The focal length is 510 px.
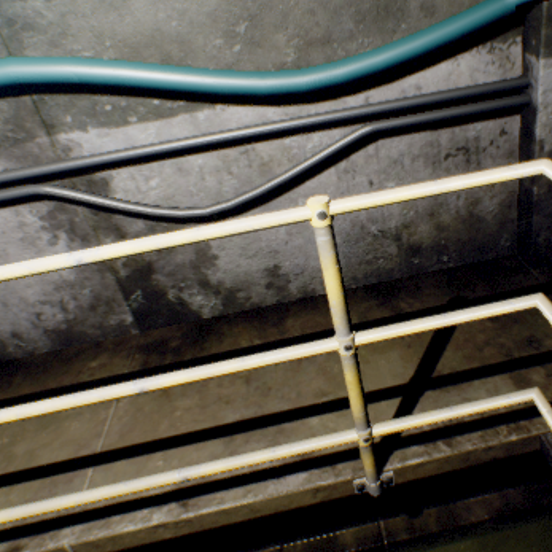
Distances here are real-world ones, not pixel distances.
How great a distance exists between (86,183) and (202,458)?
1562 millimetres

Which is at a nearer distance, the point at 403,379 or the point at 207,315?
the point at 403,379

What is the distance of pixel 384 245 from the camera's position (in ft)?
10.3

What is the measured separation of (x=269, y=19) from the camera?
8.05 ft

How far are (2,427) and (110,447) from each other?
715 millimetres

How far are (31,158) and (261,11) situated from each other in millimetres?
1398

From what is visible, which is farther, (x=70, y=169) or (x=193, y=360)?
(x=193, y=360)

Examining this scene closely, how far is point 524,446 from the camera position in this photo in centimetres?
208

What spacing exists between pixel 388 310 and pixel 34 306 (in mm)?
2111

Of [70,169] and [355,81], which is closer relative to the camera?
[355,81]

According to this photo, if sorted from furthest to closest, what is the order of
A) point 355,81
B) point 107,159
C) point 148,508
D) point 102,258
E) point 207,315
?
point 207,315
point 107,159
point 355,81
point 148,508
point 102,258

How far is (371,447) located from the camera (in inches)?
78.5

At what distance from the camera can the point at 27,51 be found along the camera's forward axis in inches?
100

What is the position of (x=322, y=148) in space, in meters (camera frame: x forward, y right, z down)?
(2.81, 0.27, -0.71)

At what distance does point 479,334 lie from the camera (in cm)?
263

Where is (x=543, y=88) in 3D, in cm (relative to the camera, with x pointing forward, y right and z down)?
(241, 138, -98)

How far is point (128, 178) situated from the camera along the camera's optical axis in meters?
2.90

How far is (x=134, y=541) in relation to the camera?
89.2 inches

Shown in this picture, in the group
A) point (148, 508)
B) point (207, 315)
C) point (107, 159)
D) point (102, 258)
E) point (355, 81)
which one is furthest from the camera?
point (207, 315)

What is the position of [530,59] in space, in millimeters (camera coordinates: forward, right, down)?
(2436, 1331, -1134)

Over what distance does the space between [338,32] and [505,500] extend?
256cm

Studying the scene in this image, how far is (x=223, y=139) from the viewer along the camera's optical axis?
2.69 m

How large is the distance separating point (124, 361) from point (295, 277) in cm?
111
